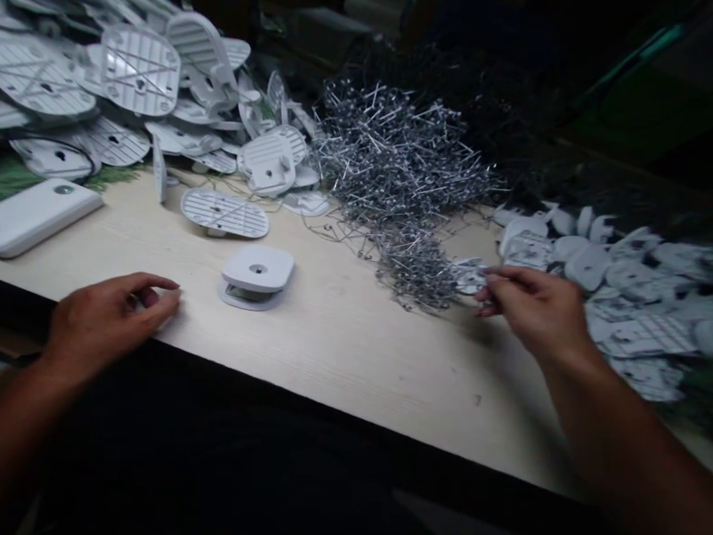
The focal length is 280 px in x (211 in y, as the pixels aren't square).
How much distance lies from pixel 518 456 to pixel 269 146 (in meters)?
0.66

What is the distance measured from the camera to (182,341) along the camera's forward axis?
0.942ft

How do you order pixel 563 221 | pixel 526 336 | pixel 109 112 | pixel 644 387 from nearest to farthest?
pixel 526 336 → pixel 109 112 → pixel 644 387 → pixel 563 221

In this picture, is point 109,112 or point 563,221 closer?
point 109,112

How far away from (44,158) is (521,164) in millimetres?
820

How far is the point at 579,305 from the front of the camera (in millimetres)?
316

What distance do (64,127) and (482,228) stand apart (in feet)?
2.39

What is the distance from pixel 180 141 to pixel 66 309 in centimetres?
36.0

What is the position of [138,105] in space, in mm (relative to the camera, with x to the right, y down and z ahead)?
(-299, -292, 363)

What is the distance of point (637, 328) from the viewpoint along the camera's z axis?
1.680 ft

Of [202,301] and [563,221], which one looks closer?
[202,301]

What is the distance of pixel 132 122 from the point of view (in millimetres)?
392

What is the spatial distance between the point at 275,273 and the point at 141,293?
0.16m

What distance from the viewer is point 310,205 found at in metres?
0.48

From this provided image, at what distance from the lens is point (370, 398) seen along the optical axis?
330mm

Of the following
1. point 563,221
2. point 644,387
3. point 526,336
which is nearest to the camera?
point 526,336

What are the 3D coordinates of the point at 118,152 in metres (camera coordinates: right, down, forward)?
(-0.360, -0.230, 0.391)

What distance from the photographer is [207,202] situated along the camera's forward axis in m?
0.38

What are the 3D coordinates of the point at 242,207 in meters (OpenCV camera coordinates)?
(-0.177, -0.122, 0.419)

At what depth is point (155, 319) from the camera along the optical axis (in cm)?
24.7

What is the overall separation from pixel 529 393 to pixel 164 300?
49.3 centimetres

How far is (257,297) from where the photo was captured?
34.7 cm

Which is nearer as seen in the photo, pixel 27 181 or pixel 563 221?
pixel 27 181
